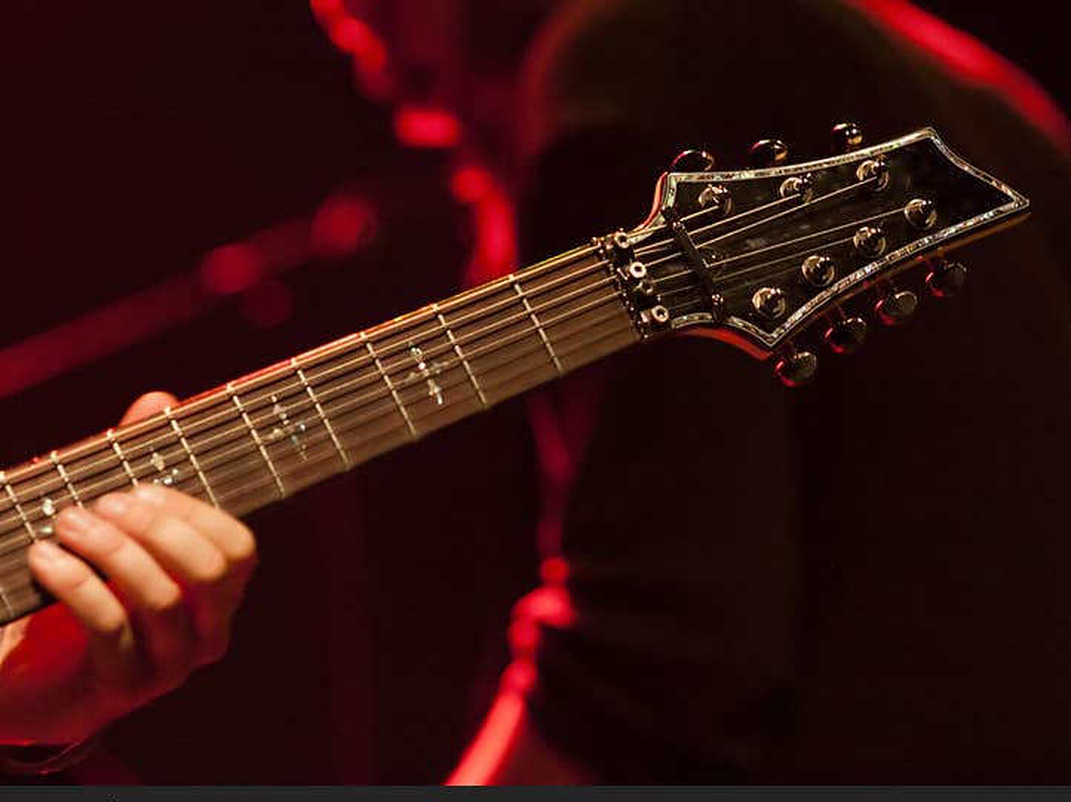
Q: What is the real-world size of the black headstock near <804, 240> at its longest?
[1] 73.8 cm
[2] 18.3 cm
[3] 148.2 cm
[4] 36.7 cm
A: 2
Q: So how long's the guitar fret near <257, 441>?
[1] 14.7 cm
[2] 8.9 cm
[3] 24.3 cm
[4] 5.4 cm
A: 4
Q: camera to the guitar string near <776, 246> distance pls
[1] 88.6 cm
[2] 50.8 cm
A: 1
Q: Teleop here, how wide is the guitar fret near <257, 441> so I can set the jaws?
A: 0.3 cm
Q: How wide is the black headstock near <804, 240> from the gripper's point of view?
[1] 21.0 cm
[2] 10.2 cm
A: 2
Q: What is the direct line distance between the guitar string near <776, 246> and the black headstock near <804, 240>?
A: 1.4 cm
